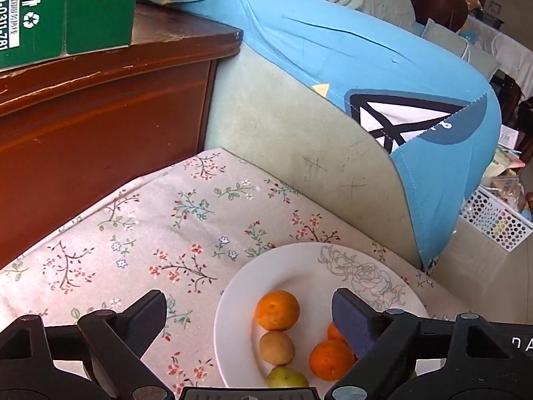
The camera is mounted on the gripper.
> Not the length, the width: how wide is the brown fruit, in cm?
roughly 2.7 cm
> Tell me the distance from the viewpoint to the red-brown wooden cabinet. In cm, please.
roughly 23.1 cm
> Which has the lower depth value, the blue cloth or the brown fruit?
the brown fruit
